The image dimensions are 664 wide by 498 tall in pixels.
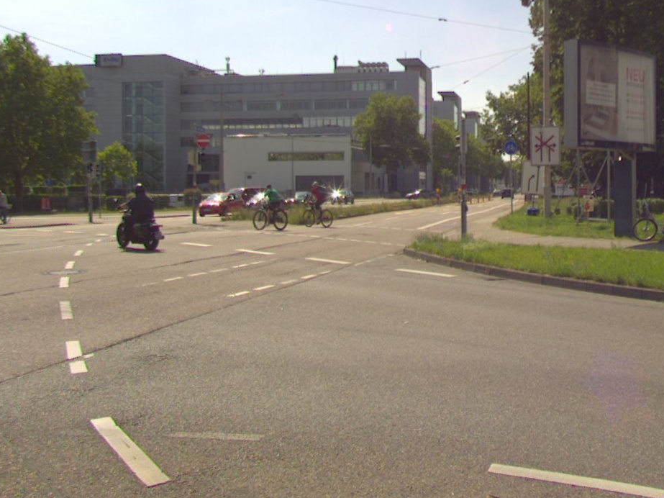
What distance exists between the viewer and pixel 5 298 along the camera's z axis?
1074cm

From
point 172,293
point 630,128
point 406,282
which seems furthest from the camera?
point 630,128

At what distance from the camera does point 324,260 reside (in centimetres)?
1584

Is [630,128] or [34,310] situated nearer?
[34,310]

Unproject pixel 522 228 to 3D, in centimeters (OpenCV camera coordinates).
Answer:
(646, -64, 2368)

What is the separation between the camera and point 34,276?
43.6 feet

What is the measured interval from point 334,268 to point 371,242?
24.4 feet

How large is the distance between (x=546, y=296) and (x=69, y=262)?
10.4m

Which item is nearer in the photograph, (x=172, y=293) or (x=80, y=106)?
(x=172, y=293)

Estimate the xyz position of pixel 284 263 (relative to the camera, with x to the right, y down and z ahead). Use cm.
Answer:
(-91, 28, 1518)

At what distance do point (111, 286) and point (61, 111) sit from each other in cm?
6132

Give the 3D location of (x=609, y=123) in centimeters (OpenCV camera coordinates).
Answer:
(765, -332, 1871)

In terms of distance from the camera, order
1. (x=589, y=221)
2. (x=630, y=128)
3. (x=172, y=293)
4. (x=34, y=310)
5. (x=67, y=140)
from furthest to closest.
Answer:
(x=67, y=140) > (x=589, y=221) > (x=630, y=128) > (x=172, y=293) > (x=34, y=310)

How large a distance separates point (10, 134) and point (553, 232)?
57.8 metres

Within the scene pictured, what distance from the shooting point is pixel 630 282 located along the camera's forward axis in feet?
33.6

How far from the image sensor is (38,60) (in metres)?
68.7

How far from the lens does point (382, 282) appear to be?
11706mm

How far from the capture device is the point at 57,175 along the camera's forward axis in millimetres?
70922

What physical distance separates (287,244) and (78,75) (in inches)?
2295

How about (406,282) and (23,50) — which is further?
(23,50)

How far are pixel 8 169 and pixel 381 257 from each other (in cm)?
5970

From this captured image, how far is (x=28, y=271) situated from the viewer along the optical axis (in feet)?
46.8

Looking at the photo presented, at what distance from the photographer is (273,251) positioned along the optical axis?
18.4 meters
